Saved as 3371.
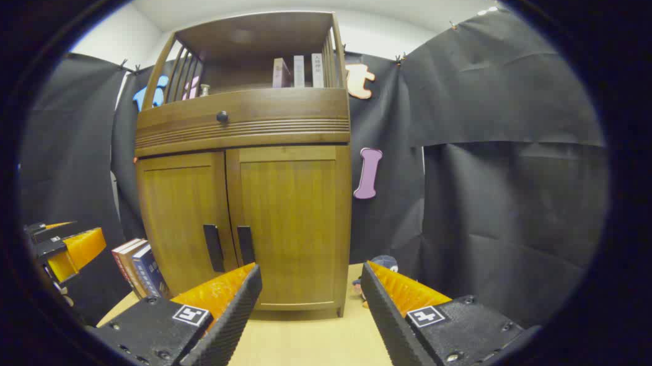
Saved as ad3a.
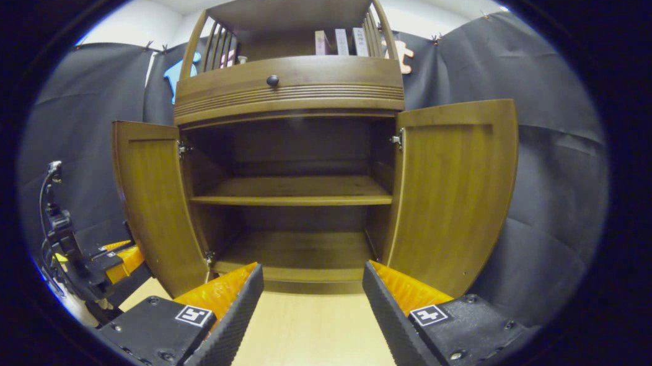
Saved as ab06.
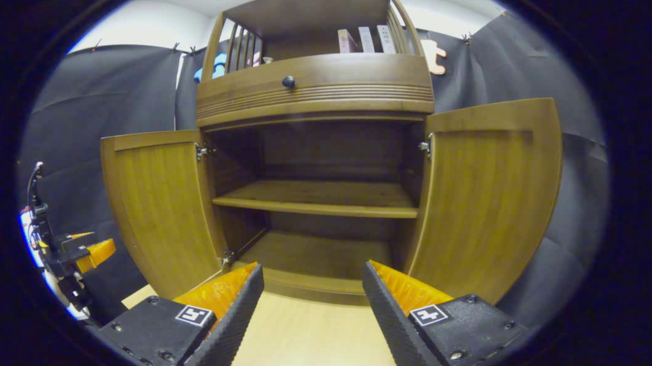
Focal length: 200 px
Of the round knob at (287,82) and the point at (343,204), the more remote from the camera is the point at (343,204).
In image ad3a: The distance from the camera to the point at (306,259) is 25 inches.
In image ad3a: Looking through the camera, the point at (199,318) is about 2 inches away.
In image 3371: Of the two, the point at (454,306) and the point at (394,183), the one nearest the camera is the point at (454,306).
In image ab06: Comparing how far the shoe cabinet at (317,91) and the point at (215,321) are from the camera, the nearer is the point at (215,321).
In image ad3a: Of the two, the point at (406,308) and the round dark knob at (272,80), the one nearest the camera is the point at (406,308).
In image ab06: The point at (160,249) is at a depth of 13 inches.
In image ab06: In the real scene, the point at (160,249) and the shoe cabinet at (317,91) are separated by 21 inches, point to point.
